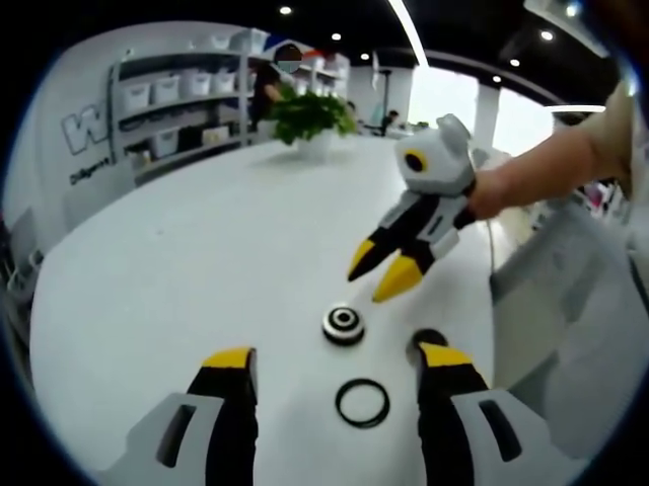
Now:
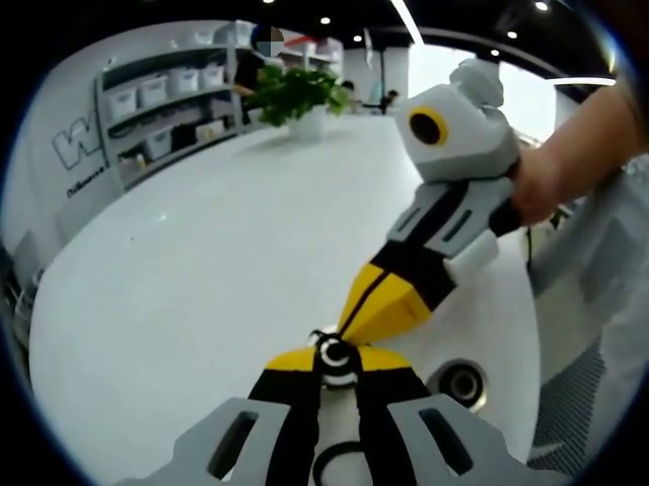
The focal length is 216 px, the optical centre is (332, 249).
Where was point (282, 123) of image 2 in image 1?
[293, 141]
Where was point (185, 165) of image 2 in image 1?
[197, 169]
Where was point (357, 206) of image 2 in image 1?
[359, 223]
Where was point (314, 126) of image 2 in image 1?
[322, 146]
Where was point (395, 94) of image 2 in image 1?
[396, 114]
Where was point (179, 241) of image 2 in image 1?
[211, 238]
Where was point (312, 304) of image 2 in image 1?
[329, 289]
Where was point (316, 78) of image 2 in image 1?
[328, 104]
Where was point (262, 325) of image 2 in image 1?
[293, 302]
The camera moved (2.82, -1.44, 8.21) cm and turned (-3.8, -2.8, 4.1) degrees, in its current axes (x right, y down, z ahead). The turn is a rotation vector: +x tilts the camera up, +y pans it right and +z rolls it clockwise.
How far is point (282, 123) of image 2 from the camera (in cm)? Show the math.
In image 1: (293, 141)
Lens distortion: too large to triangulate
Estimated depth ≈ 64.3 cm
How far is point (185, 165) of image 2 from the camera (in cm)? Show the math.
In image 1: (197, 169)
Lens distortion: too large to triangulate
Estimated depth ≈ 67.3 cm
